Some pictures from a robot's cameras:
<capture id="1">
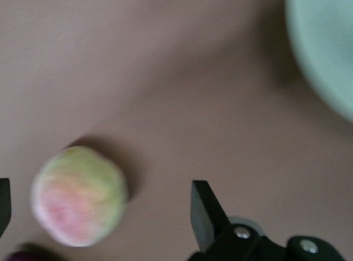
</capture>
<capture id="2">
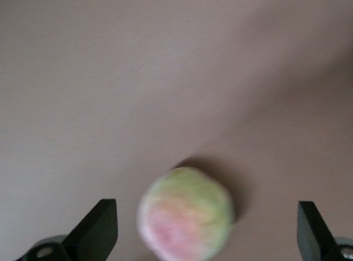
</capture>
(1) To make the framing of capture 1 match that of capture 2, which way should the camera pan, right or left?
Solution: left
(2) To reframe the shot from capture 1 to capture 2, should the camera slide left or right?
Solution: left
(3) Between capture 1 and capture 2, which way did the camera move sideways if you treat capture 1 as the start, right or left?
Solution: left
